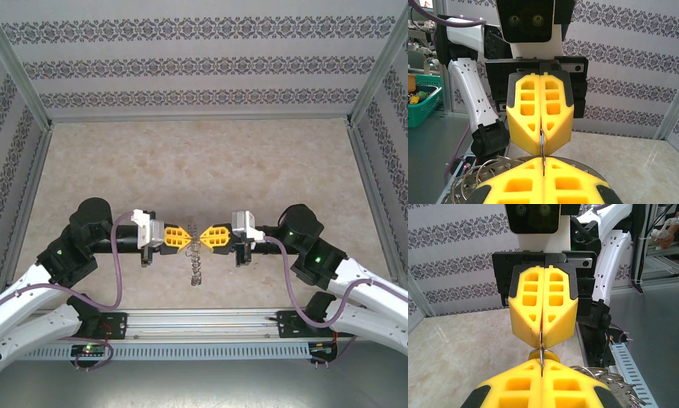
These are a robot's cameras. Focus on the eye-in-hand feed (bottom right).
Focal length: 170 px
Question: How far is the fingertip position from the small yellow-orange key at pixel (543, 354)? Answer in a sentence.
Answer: Right now, the small yellow-orange key at pixel (543, 354) is 0.8 centimeters from the gripper tips.

